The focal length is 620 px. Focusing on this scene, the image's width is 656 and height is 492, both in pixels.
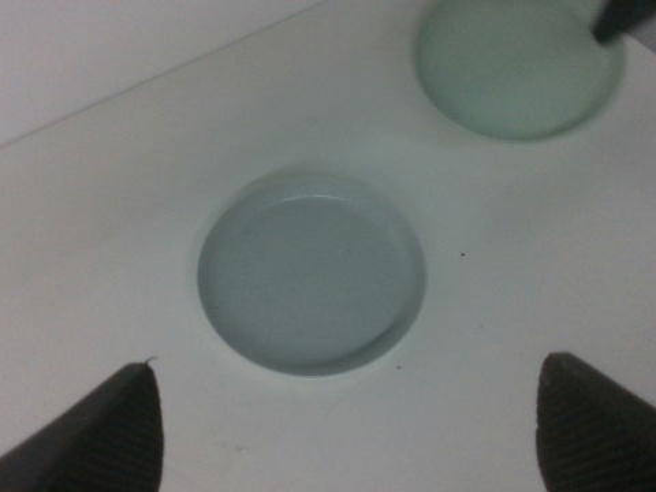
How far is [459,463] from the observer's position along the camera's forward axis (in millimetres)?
445

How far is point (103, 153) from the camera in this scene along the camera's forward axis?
594mm

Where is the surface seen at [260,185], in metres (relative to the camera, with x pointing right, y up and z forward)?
(-0.061, 0.055, 0.562)

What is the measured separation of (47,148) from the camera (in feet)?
1.95

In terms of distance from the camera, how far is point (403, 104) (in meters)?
0.64

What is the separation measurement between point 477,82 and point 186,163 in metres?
0.31

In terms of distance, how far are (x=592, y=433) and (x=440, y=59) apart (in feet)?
1.99

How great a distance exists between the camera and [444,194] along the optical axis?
1.898 feet

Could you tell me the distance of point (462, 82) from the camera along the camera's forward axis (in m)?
0.64

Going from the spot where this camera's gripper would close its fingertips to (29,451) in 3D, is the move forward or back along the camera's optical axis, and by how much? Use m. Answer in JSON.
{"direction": "back", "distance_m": 0.034}

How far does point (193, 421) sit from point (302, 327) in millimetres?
108

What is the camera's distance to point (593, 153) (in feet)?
2.00

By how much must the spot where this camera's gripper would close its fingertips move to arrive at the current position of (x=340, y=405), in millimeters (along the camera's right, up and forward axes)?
(5, -91, 347)

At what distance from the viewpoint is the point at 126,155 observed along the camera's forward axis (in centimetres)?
59.4

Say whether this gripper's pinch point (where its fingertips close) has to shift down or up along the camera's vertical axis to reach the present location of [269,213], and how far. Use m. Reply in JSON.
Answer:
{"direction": "up", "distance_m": 0.058}

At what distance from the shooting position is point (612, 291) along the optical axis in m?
0.53

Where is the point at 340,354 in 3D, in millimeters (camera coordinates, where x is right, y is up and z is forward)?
(10, -85, 482)

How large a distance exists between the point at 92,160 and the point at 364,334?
30.9 cm

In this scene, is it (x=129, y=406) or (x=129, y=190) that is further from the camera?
(x=129, y=190)

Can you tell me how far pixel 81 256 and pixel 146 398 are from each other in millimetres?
457

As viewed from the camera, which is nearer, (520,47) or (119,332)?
(119,332)

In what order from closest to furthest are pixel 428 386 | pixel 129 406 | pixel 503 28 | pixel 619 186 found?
pixel 129 406 → pixel 428 386 → pixel 619 186 → pixel 503 28

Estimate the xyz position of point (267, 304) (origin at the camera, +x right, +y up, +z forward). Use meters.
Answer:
(-0.050, -0.047, 0.503)

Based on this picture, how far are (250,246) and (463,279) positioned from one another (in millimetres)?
185

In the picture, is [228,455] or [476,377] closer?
[228,455]

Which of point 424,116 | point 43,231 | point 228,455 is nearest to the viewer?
point 228,455

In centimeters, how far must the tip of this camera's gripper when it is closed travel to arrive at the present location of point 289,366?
36.3
